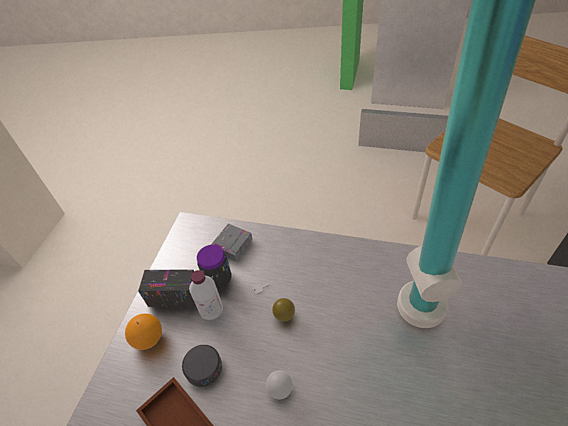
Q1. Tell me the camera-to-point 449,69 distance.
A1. 101.8 inches

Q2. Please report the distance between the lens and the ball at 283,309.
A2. 38.7 inches

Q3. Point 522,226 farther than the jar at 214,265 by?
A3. 43.3 inches

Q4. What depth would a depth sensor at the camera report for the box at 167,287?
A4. 40.0 inches

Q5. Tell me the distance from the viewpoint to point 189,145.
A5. 107.6 inches

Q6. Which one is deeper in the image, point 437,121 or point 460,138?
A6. Point 437,121

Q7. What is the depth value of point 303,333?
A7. 39.2 inches

